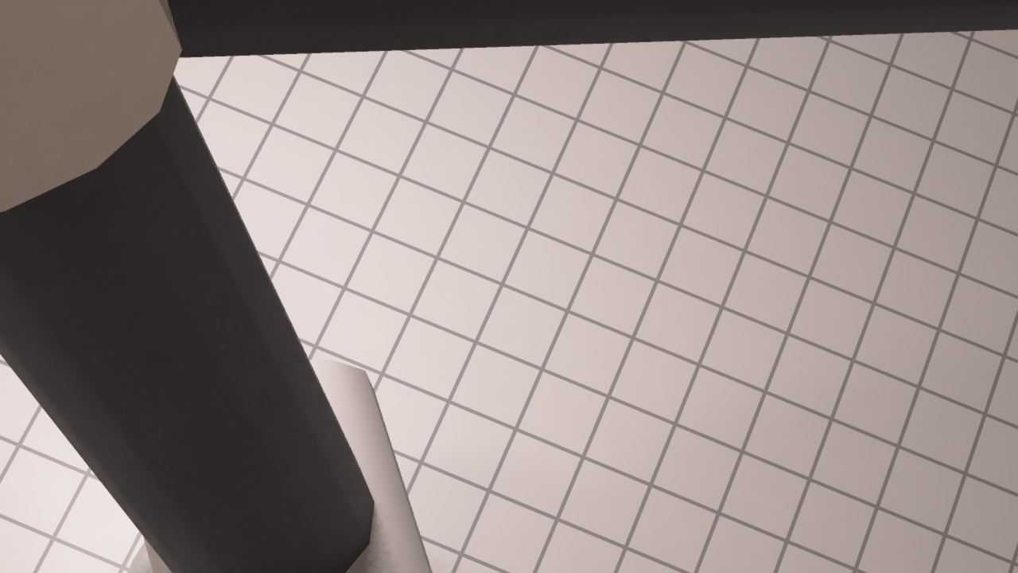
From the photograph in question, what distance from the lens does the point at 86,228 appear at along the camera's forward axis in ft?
1.993

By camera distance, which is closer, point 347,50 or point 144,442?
point 347,50

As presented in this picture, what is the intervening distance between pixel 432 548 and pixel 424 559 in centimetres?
15.8

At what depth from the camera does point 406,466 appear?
3.692 feet

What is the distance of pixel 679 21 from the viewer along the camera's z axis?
0.638 metres

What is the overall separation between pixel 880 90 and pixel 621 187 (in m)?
0.151

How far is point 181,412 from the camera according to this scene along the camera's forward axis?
0.721m

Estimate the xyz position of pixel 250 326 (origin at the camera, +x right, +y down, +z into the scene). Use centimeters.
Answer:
(-7.7, 1.2, 72.2)

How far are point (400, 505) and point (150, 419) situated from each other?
249 millimetres

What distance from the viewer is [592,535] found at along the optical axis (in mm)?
1120

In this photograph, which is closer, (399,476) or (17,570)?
(399,476)

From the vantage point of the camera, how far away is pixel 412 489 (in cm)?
112.0

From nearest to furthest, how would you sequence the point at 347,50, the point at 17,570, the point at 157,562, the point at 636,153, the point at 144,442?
the point at 347,50 < the point at 144,442 < the point at 157,562 < the point at 17,570 < the point at 636,153

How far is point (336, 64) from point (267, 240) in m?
0.106

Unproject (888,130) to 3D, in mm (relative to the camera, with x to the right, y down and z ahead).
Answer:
(193, -79, 1241)

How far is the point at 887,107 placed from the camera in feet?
4.091

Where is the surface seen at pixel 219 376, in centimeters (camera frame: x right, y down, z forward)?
(-8.5, 2.7, 71.9)

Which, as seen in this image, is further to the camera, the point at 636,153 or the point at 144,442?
the point at 636,153

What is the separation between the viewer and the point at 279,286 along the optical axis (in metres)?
1.160

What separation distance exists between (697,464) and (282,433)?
393mm

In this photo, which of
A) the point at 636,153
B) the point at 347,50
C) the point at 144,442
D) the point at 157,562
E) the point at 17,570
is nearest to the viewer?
the point at 347,50

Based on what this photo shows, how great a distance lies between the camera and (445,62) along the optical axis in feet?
4.029

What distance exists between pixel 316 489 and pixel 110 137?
0.324 m
